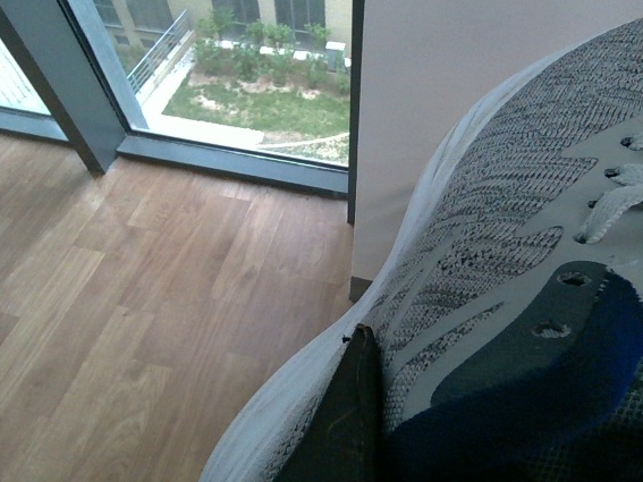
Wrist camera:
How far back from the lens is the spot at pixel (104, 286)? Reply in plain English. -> 112.6 cm from the camera.
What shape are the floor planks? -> They are long, narrow rectangles.
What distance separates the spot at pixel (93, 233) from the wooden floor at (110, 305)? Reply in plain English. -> About 25.3 cm, straight-line.
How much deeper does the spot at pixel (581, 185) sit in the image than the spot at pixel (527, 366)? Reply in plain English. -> The spot at pixel (581, 185) is 3.2 cm farther back.
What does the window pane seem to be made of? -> Clear glass
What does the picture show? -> A grey and white sneaker is seen up close at the right, with a wood-look floor and a window overlooking grass and plants behind it.
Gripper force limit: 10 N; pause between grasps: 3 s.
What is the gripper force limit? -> 10 N
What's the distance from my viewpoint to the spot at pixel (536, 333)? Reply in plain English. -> I'd estimate 6.6 cm.
